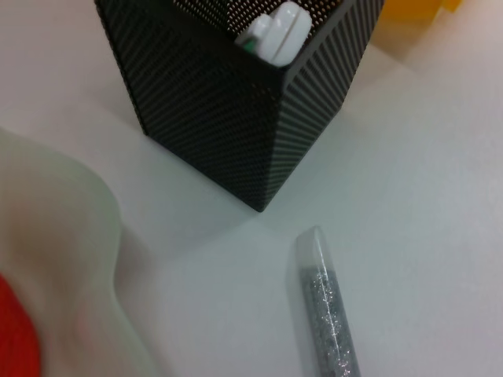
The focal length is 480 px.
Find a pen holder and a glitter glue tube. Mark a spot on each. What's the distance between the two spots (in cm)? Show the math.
Pen holder: pixel (236, 115), depth ≈ 15.7 cm
Glitter glue tube: pixel (332, 339), depth ≈ 19.6 cm
Difference across the image ≈ 9.3 cm
Depth difference = 19.6 - 15.7 = 3.9 cm
Total distance = √(difference across the image² + depth difference²) = √(9.3² + 3.9²) = 10.1 cm
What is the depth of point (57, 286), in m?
0.193
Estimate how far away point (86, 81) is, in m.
0.249
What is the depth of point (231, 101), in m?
0.151
